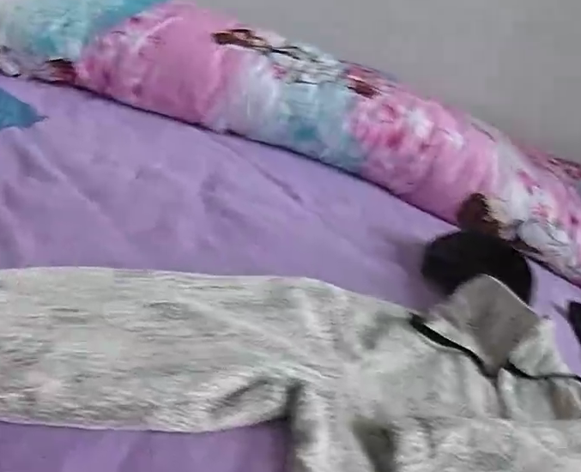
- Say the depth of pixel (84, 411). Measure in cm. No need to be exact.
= 33
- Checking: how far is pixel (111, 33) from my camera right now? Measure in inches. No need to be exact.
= 39
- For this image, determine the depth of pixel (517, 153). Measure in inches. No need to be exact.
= 47
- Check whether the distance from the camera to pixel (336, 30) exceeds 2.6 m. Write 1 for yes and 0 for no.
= 0
